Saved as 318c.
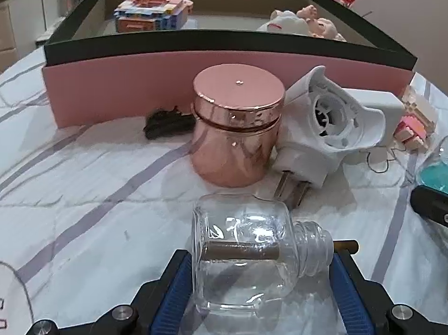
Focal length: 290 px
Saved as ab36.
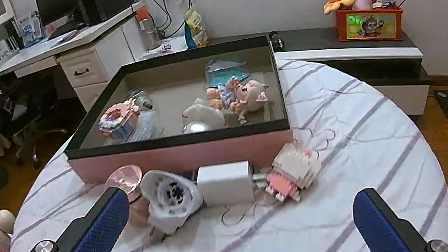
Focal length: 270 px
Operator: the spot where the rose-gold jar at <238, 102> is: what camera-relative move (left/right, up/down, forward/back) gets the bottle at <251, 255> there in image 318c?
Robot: left 0.6 cm, up 6.4 cm and forward 1.3 cm
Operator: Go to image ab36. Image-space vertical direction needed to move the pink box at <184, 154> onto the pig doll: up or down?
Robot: up
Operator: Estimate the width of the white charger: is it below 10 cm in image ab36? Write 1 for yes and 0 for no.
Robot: 1
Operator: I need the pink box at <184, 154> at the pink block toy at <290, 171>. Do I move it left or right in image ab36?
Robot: right
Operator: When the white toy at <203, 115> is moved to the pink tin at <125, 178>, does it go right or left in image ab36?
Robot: left
